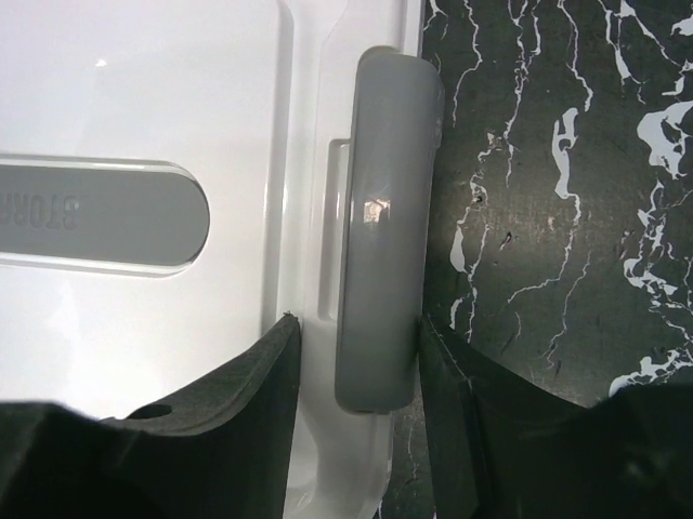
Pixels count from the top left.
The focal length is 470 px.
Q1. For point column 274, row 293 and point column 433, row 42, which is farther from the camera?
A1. Point column 433, row 42.

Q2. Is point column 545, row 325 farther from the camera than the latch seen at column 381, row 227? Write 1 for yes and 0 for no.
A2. 1

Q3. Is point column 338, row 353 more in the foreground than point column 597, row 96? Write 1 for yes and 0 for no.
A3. 1

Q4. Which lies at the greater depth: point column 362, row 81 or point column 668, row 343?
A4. Point column 668, row 343.

